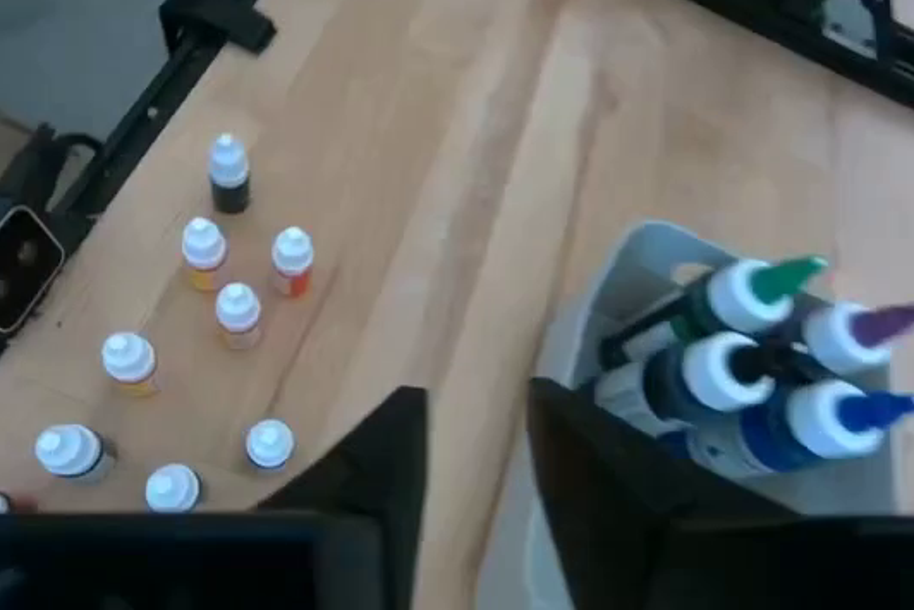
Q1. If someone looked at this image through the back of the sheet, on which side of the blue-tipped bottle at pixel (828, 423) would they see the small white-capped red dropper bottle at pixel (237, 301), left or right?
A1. right

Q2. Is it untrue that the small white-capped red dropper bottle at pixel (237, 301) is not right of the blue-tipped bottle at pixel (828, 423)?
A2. no

